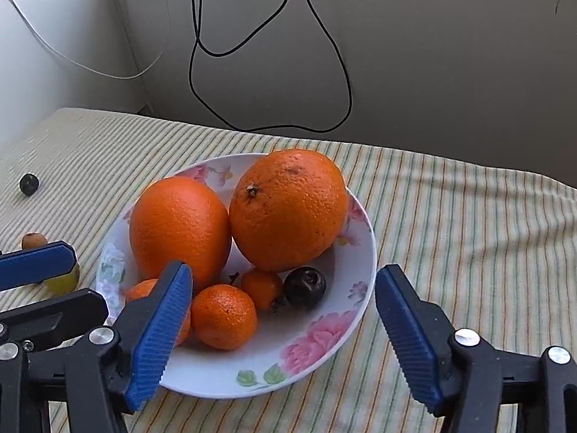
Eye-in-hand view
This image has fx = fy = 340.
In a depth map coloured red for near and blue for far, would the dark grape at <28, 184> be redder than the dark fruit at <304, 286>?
no
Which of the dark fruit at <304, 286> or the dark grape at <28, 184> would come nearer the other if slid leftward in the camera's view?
the dark fruit
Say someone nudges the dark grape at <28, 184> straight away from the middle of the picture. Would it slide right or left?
left
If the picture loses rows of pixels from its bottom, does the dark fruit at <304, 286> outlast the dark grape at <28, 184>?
no
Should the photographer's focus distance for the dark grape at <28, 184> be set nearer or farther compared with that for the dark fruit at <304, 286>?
farther
